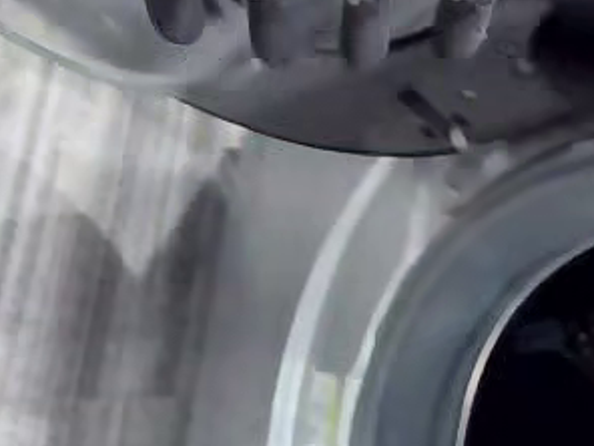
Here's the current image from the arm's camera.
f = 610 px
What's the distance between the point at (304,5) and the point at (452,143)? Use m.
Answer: 0.165
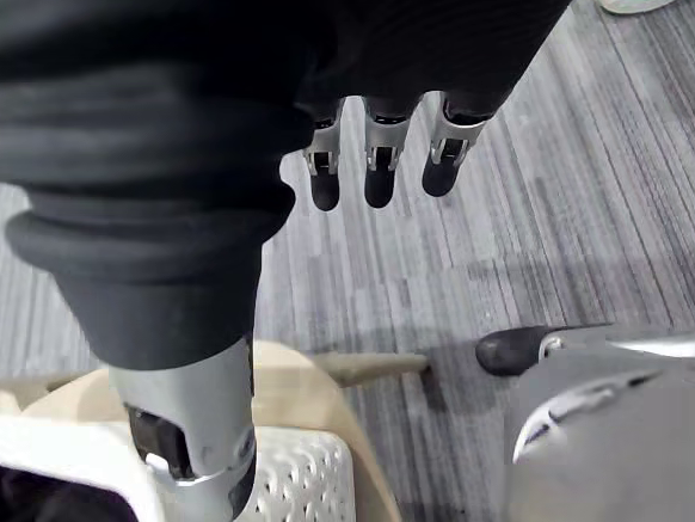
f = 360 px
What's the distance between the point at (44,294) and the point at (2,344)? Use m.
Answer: 0.207
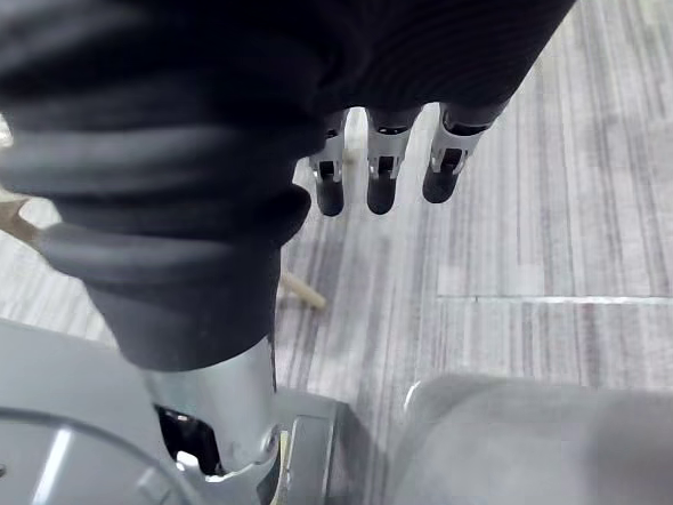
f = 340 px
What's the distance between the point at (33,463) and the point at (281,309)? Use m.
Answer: 0.486
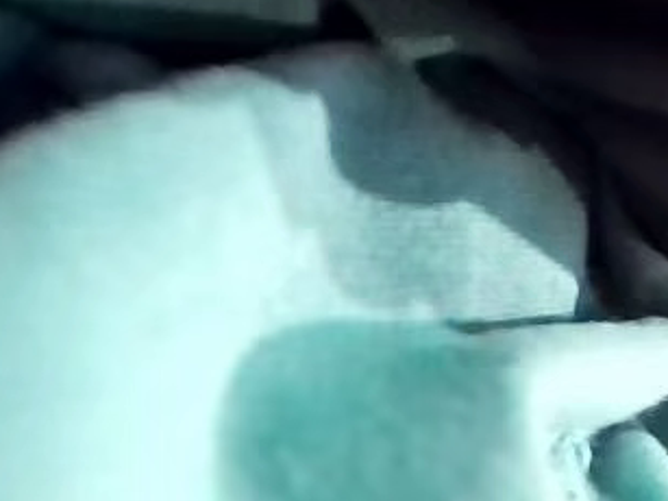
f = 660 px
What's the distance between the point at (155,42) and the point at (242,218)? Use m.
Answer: 0.018
